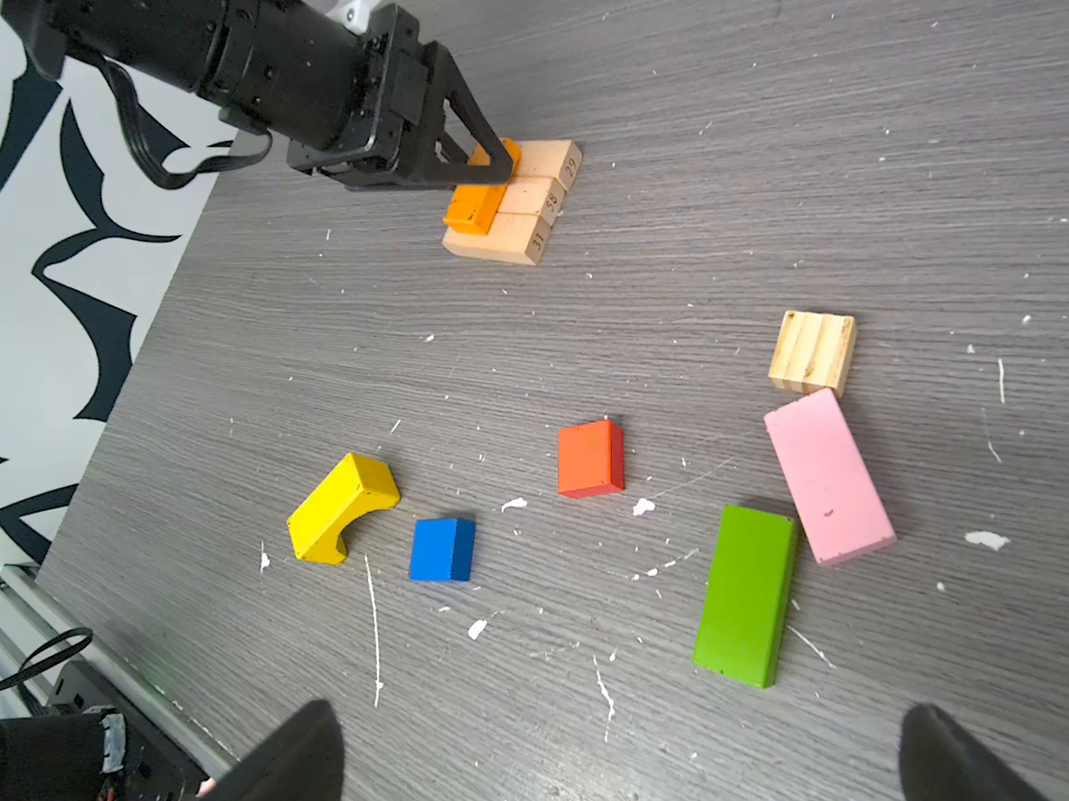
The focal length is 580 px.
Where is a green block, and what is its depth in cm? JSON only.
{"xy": [740, 634], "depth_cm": 22.1}
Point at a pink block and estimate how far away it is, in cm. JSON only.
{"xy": [844, 518], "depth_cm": 21.6}
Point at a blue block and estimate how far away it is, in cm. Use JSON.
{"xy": [444, 539], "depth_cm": 30.1}
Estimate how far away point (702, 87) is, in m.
0.34
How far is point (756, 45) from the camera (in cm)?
32.9
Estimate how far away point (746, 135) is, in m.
0.31
